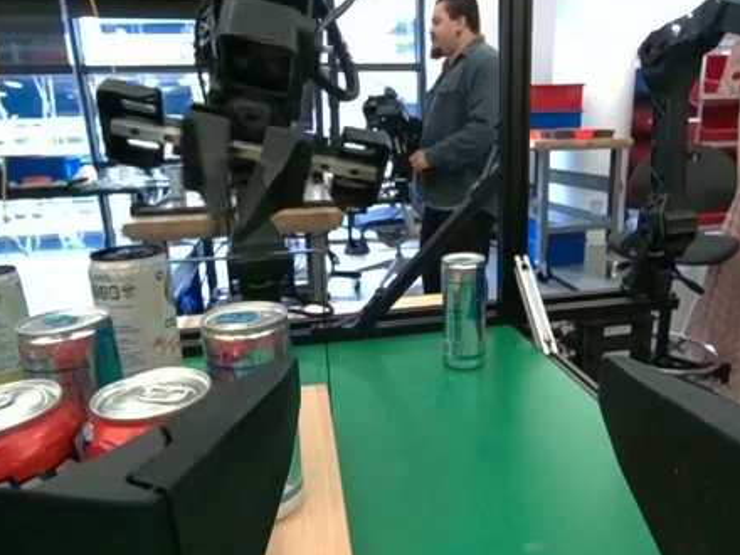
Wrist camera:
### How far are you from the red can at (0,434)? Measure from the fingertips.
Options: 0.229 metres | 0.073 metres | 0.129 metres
0.229 metres

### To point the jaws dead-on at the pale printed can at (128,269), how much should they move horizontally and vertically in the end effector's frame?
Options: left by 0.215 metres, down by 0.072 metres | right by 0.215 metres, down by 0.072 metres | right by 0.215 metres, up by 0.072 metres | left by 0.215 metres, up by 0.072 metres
left by 0.215 metres, down by 0.072 metres

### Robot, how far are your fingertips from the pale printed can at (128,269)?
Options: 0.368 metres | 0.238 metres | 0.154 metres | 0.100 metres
0.368 metres

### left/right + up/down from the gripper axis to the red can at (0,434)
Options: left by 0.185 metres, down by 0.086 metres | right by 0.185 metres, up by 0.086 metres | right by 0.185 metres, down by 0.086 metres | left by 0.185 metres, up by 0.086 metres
left by 0.185 metres, down by 0.086 metres

